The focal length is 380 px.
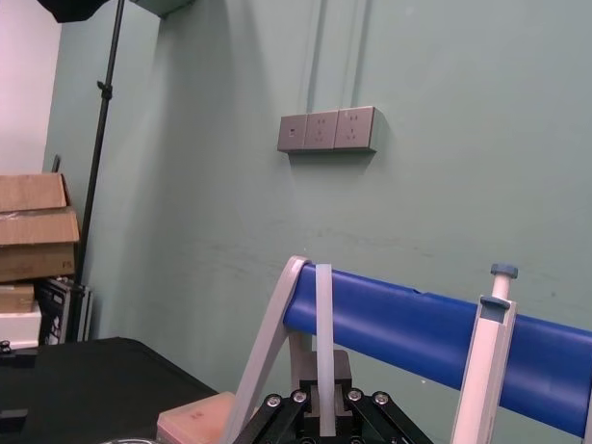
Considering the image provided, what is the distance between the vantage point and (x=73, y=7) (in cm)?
120.4

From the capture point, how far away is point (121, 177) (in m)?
1.61

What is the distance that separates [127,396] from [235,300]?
19.10 inches

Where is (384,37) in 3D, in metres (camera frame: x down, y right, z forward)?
(-0.403, 0.193, 0.825)

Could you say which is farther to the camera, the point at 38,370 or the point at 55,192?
the point at 55,192

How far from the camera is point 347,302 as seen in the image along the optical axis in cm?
36.4

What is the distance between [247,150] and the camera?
108.6 cm

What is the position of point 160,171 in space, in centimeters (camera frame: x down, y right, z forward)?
(-18.5, -50.0, 140.4)

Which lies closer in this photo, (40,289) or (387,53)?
(387,53)

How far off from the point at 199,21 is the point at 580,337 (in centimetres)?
141.9

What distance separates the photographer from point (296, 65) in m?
0.99

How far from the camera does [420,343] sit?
0.31 m

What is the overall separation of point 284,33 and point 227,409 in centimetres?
93.6

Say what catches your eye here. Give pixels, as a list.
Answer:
- stirring rod (322, 326)

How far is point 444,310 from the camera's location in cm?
31.2

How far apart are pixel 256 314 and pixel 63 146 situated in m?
1.85

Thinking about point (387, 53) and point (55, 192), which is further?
point (55, 192)

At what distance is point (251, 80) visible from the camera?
1.10m
